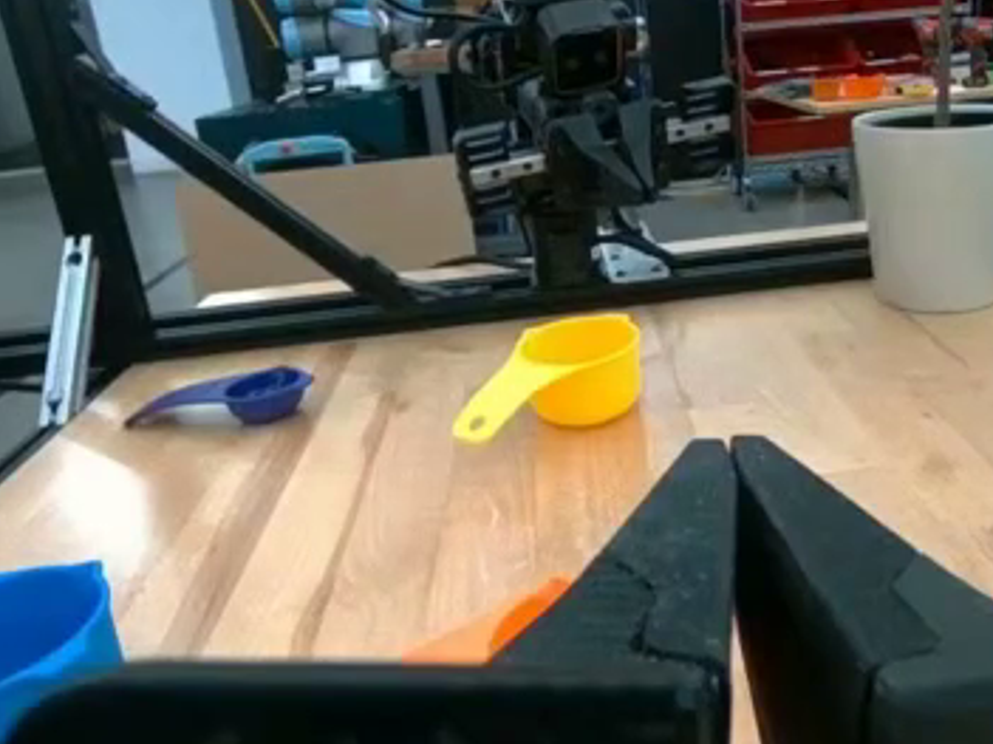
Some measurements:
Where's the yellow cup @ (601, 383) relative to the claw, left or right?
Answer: Hmm, left.
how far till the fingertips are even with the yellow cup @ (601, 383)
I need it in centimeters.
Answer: Looks like 39 cm.
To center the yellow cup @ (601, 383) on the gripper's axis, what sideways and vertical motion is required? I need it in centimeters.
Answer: It's 3 cm left and 17 cm down.
